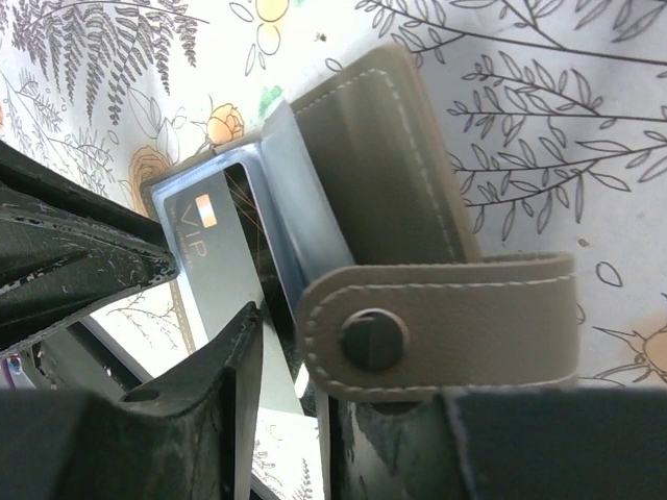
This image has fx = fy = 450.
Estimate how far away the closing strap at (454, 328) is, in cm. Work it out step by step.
Actual size ~ 4.1 cm
Opposite edges: (297, 340), (580, 320)
Size in the image = sqrt((580 - 297)**2 + (340 - 320)**2) = 284 px
Distance from the camera = focal length * actual size / size in the image = 450 * 4.1 / 284 = 6.5 cm
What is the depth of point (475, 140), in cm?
10.4
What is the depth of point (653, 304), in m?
0.091
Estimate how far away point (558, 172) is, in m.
0.095
